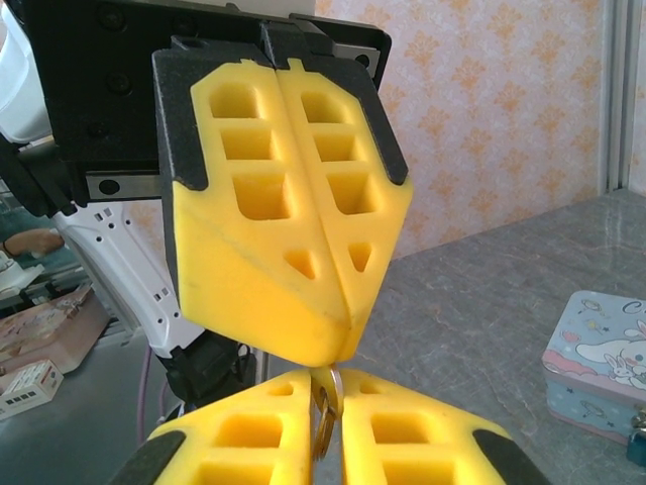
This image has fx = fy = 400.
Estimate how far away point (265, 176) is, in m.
0.075
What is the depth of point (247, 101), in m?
0.087
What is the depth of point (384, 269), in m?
0.075
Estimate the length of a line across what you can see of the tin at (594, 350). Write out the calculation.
Real size: about 14.5 cm
Edges: (594, 291), (594, 431)
Apparent size = 431 - 291 = 140 px
